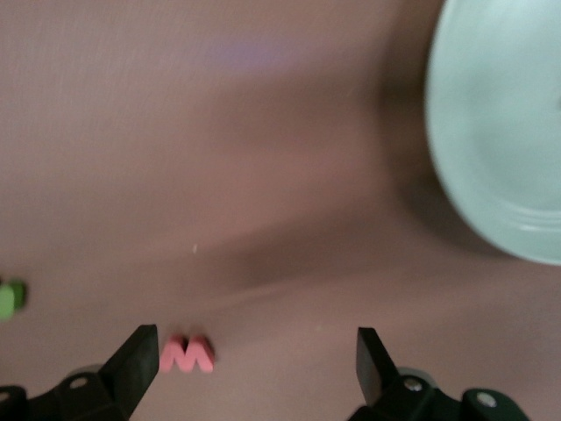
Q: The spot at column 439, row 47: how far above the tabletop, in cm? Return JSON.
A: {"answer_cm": 2.5}
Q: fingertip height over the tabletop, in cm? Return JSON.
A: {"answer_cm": 4.8}
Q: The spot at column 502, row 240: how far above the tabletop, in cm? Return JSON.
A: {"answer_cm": 2.2}
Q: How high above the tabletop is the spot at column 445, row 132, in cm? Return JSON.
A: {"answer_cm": 1.7}
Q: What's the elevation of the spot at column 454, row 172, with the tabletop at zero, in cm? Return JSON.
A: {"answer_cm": 1.8}
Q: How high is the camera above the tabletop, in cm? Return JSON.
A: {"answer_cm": 17.8}
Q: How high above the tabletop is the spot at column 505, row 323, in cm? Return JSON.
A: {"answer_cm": 0.0}
